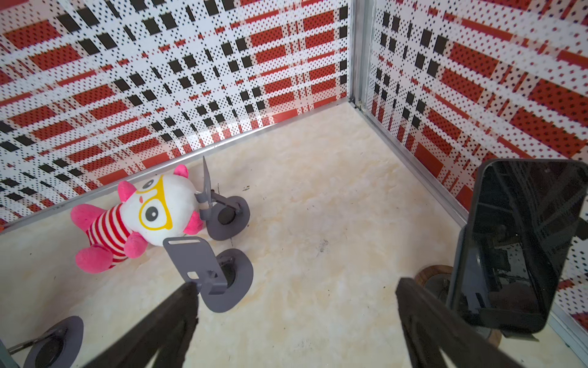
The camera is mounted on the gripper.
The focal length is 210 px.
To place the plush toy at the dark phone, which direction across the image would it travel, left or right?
right
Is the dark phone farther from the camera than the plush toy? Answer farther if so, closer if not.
closer
